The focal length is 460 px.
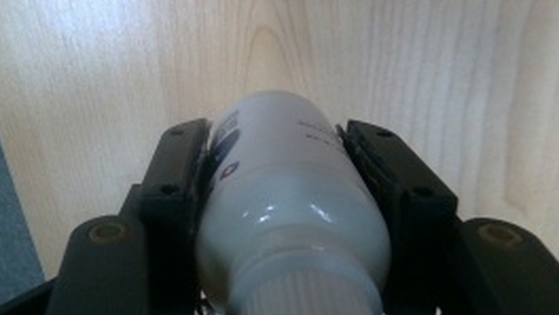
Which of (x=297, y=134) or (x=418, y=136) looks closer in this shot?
(x=297, y=134)

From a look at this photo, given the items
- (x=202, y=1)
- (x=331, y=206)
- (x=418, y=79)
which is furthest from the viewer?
(x=418, y=79)

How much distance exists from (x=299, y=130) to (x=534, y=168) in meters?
0.19

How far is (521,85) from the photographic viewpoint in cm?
21.8

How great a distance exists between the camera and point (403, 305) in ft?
0.27

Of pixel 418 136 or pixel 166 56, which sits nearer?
pixel 166 56

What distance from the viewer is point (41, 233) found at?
226 mm

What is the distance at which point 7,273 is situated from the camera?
0.96 m

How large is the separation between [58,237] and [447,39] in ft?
0.69

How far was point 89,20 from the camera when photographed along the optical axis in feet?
0.59

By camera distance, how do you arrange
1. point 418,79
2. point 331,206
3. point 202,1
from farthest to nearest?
point 418,79
point 202,1
point 331,206

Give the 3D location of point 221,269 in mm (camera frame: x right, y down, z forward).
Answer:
(-9, 18, 72)

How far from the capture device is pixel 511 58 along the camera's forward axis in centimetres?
21.1

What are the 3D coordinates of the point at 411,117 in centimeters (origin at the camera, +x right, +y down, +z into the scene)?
(6.0, -1.9, 21.9)

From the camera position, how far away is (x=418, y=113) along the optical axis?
0.22 metres

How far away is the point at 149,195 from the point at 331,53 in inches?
5.62

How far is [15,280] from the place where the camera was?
3.184ft

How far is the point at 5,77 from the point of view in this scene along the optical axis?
18.7 centimetres

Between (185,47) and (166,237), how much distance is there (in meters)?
0.13

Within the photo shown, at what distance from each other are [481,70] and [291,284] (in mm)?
182

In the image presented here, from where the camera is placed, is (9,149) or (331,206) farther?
(9,149)

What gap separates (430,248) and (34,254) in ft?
3.42

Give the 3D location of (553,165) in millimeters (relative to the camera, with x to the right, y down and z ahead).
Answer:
(133, 4, 240)
